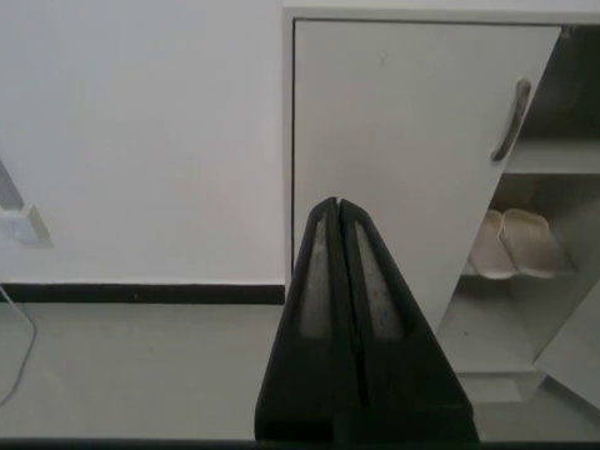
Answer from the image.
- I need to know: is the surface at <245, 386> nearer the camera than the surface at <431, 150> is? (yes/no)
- no
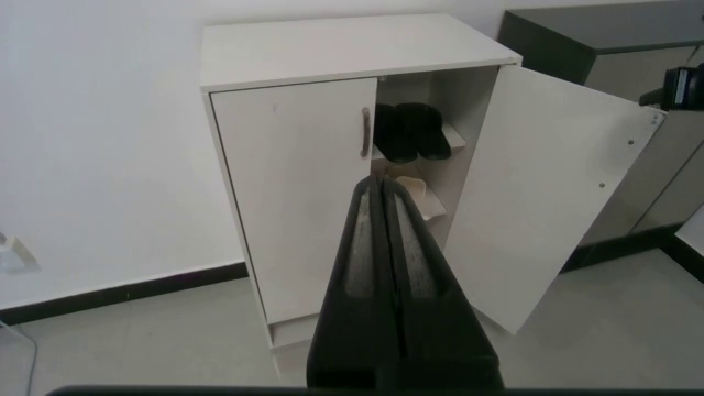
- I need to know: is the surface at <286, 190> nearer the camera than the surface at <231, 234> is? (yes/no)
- yes
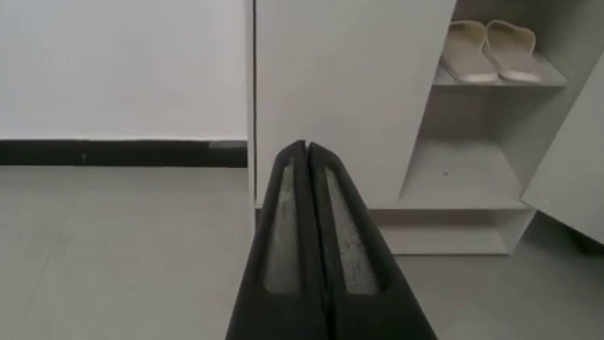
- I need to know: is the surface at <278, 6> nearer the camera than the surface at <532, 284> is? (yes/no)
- yes
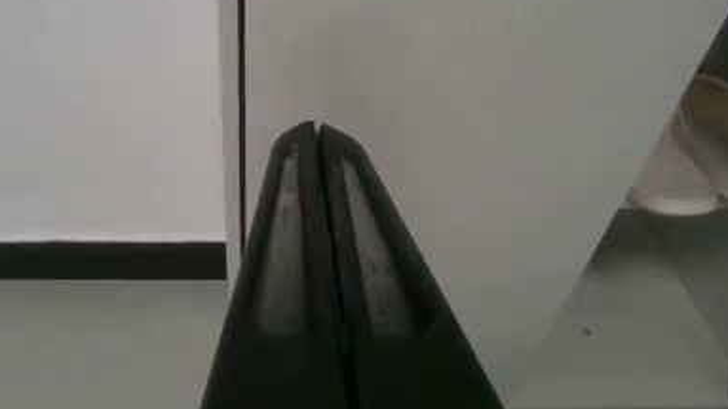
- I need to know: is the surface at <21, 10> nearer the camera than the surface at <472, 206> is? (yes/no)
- no
